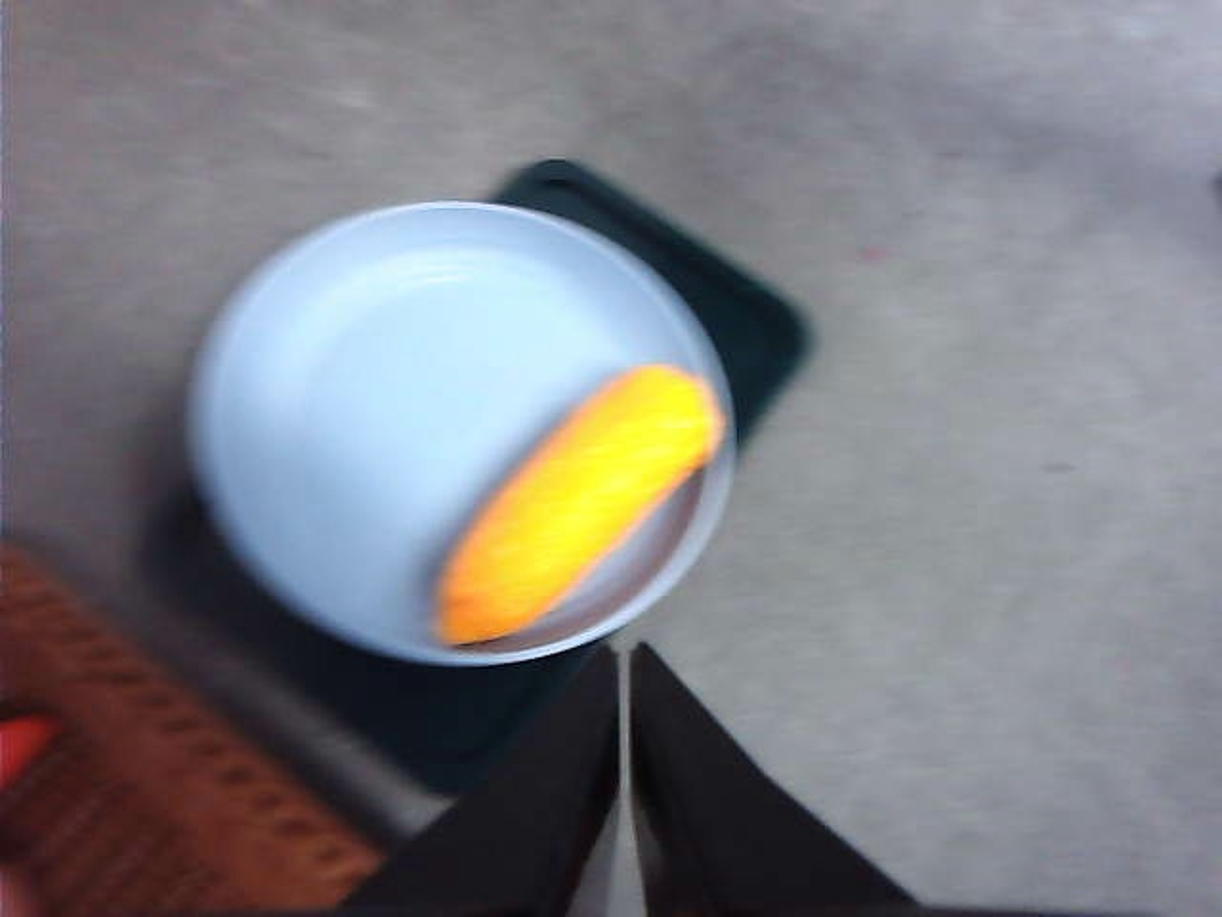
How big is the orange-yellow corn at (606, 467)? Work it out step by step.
Physical size ≈ 12.9 cm
Opposite edges: (438, 628), (698, 380)
Size in pixels = √((698 - 438)² + (628 - 380)²) = 359 px
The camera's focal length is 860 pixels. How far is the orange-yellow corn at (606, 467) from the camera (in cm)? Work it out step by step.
Depth = focal length · physical size / size in pixels = 860 · 12.9 / 359 = 30.9 cm
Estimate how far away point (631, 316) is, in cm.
36.8
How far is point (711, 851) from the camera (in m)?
0.073
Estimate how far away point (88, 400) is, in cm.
35.8
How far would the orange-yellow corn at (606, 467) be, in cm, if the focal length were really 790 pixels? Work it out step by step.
Depth = focal length · physical size / size in pixels = 790 · 12.9 / 359 = 28.4 cm
